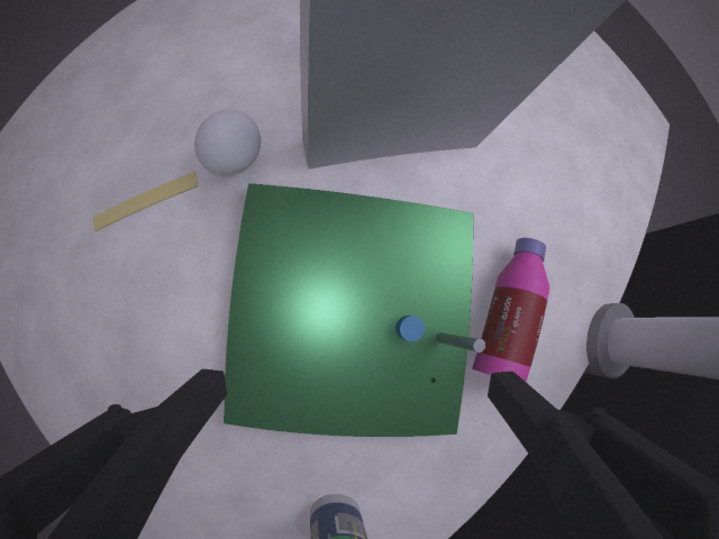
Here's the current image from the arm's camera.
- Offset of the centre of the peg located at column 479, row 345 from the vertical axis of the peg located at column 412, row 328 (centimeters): 3.0
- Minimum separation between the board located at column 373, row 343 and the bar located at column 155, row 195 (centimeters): 5.2
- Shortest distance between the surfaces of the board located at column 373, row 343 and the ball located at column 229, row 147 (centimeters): 1.2
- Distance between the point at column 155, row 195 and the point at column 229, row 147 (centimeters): 9.7
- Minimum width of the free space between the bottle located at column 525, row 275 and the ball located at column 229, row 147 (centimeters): 23.0
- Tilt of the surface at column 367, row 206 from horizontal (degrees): 0
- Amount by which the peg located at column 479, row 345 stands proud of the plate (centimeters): 6.6
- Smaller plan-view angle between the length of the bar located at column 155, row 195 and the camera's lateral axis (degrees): 20
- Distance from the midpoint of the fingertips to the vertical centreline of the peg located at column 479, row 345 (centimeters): 8.7
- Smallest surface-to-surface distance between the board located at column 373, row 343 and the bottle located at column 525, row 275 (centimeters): 0.6
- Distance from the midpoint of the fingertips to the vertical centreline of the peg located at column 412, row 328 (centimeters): 6.0
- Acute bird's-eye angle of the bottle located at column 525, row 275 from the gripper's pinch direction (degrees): 72
